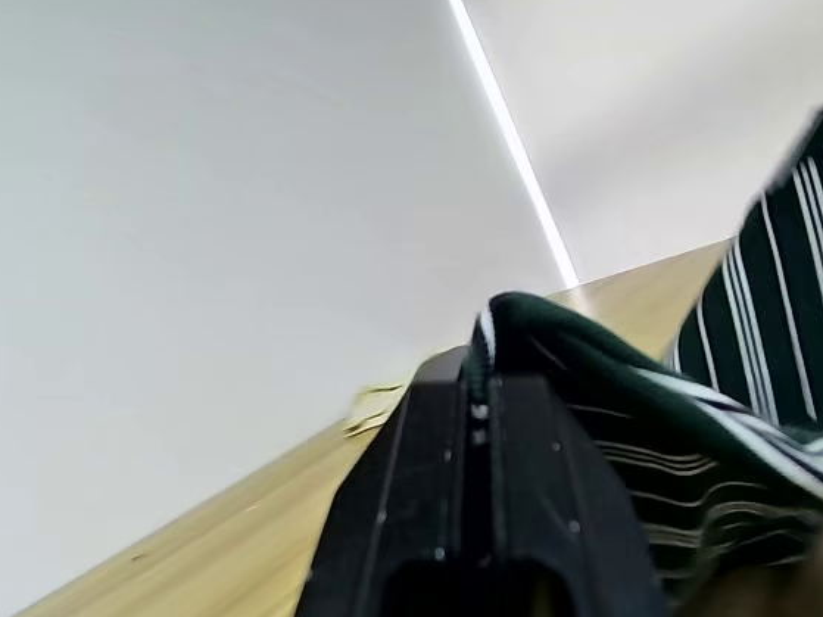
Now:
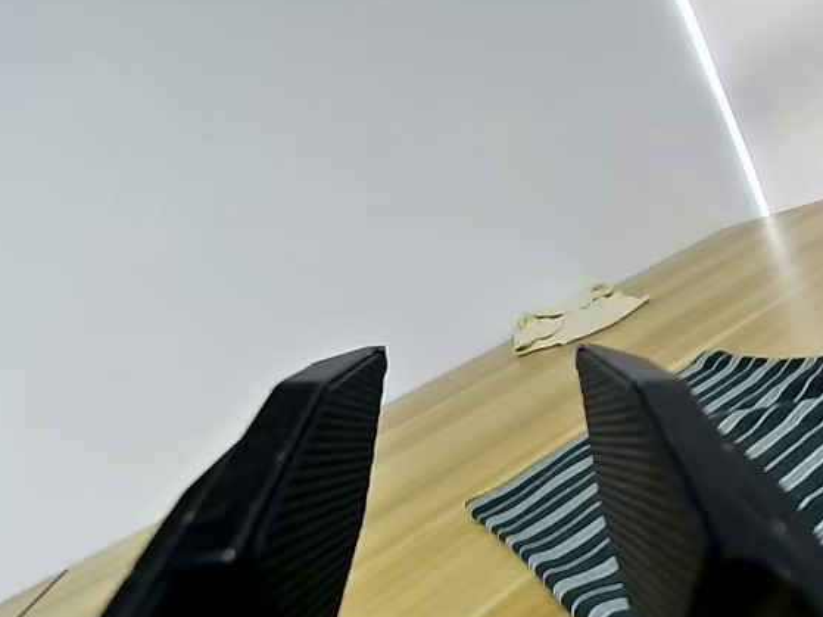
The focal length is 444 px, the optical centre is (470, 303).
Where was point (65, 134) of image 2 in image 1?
out of view
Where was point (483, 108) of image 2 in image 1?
[313, 188]
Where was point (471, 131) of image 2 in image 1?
[301, 210]
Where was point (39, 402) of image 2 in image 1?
out of view
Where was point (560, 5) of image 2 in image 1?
[388, 100]
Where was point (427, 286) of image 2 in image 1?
[251, 368]
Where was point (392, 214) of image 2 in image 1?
[208, 293]
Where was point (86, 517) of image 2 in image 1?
out of view
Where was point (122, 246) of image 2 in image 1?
out of view
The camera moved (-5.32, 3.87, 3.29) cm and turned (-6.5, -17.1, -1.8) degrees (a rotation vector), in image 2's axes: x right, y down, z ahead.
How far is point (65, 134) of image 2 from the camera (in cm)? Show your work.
Match in image 1: out of view, so can't triangulate
Estimated depth ~ 60.1 cm
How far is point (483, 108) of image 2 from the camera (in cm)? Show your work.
Match in image 1: (313, 188)
Lens distortion: small
Without the rotation = (313, 188) rotated by (6.5, 17.1, 1.8) degrees = (453, 138)
Parallax in x = 453 - 483 = -30 px
Pixels from centre = 453 - 470 = -17 px
Depth = (focal length * move right - pixels from centre * move ahead) / parallax = (444 * (-5.32) - (-17) * 3.29) / (-30) = (-2362.08 - (-55.93)) / (-30) = -2306.15 / (-30) = 76.9 cm
